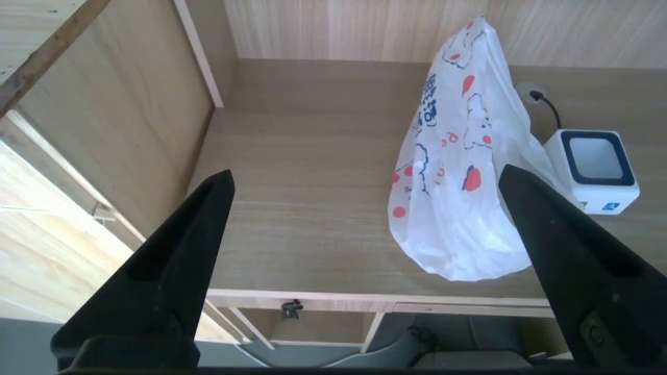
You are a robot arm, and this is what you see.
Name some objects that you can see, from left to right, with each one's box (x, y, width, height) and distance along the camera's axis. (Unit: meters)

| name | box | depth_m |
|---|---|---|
| white plastic bag | [388, 17, 172, 264] | 0.385 |
| white cube device | [545, 129, 95, 86] | 0.455 |

